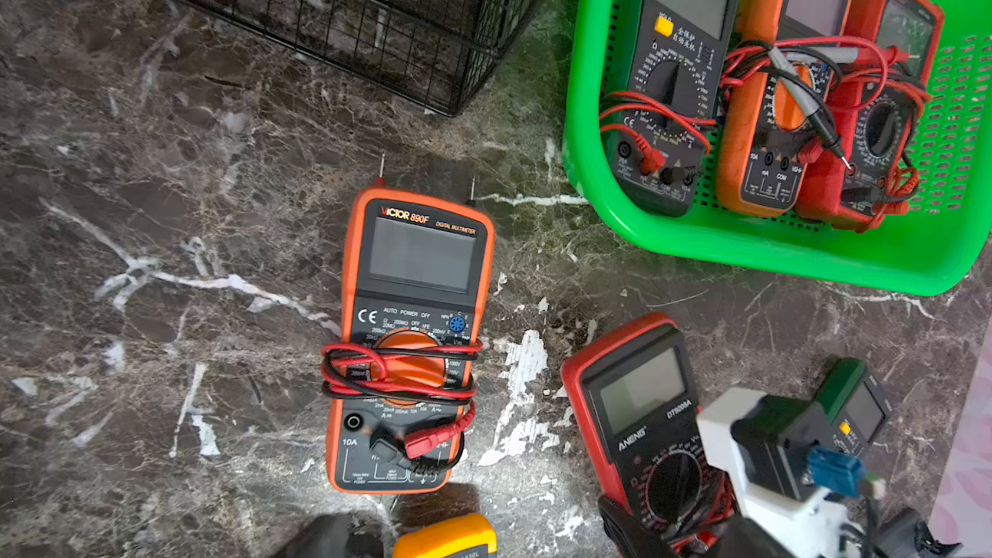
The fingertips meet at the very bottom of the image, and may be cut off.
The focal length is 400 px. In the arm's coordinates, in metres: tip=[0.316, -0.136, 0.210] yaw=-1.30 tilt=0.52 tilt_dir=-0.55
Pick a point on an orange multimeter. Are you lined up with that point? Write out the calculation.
Orange multimeter: at (399, 384)
Spot straight below the gripper: (435, 376)
Offset right in the picture ~ -0.020 m
Offset up in the picture ~ -0.001 m
Picture right, in the arm's axes = (cos(yaw), sin(yaw)) = (cos(-1.30), sin(-1.30)) = (0.267, -0.964)
Picture up, in the arm's axes = (-sin(yaw), cos(yaw)) = (0.964, 0.267)
Move = offset right * picture right + offset up * picture up = -0.020 * (0.267, -0.964) + (-0.001) * (0.964, 0.267) = (-0.006, 0.019) m
Target = tip + move = (0.316, -0.136) + (-0.006, 0.019) = (0.310, -0.117) m
Length of the move = sqrt((-0.006)**2 + 0.019**2) = 0.01992 m
Lined up (within 0.02 m)? 0.01992 < 0.02, so yes
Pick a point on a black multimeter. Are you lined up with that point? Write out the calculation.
Black multimeter: at (670, 28)
Spot straight below the gripper: (435, 376)
Offset right in the picture ~ 0.158 m
Offset up in the picture ~ 0.204 m
Picture right, in the arm's axes = (cos(yaw), sin(yaw)) = (cos(-1.30), sin(-1.30)) = (0.267, -0.964)
Picture up, in the arm's axes = (-sin(yaw), cos(yaw)) = (0.964, 0.267)
Move = offset right * picture right + offset up * picture up = 0.158 * (0.267, -0.964) + 0.204 * (0.964, 0.267) = (0.239, -0.098) m
Target = tip + move = (0.316, -0.136) + (0.239, -0.098) = (0.555, -0.234) m
Length of the move = sqrt(0.239**2 + (-0.098)**2) = 0.258 m
Lined up (within 0.02 m)? 0.258 >= 0.02, so no
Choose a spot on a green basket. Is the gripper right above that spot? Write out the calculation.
Green basket: at (913, 257)
Spot straight below the gripper: (435, 376)
Offset right in the picture ~ 0.384 m
Offset up in the picture ~ 0.065 m
Picture right, in the arm's axes = (cos(yaw), sin(yaw)) = (cos(-1.30), sin(-1.30)) = (0.267, -0.964)
Picture up, in the arm's axes = (-sin(yaw), cos(yaw)) = (0.964, 0.267)
Move = offset right * picture right + offset up * picture up = 0.384 * (0.267, -0.964) + 0.065 * (0.964, 0.267) = (0.165, -0.353) m
Target = tip + move = (0.316, -0.136) + (0.165, -0.353) = (0.481, -0.489) m
Length of the move = sqrt(0.165**2 + (-0.353)**2) = 0.390 m
Lined up (within 0.02 m)? 0.390 >= 0.02, so no
